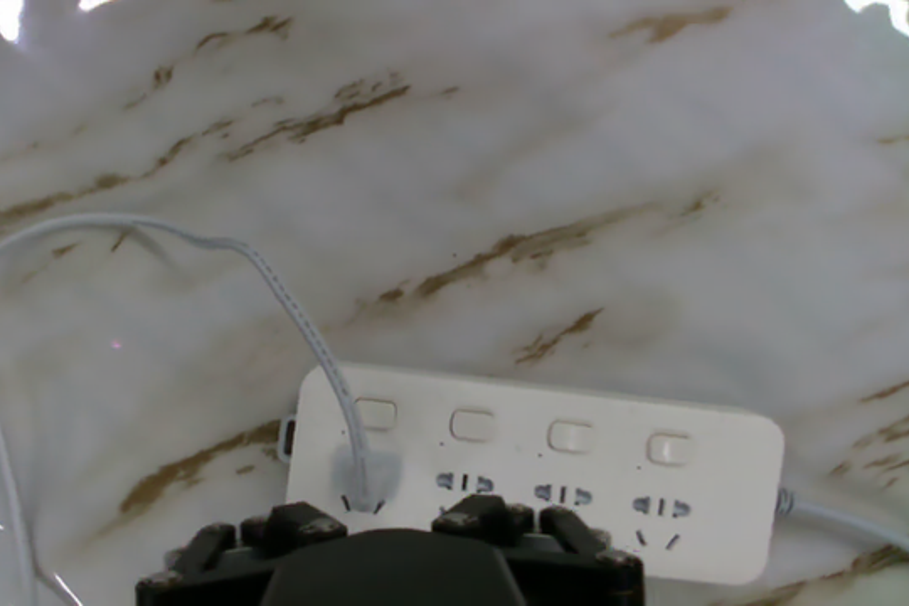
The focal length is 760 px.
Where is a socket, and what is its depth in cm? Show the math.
Location: (662, 468)
Edges: (294, 445), (775, 501)
Apparent size = √((775 - 294)² + (501 - 445)²) = 484 px
Actual size ≈ 20.7 cm
Depth = focal length · actual size / apparent size = 760 · 20.7 / 484 = 32.5 cm
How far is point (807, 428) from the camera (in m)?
0.354
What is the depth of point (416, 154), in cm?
34.7
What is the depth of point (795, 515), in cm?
35.6
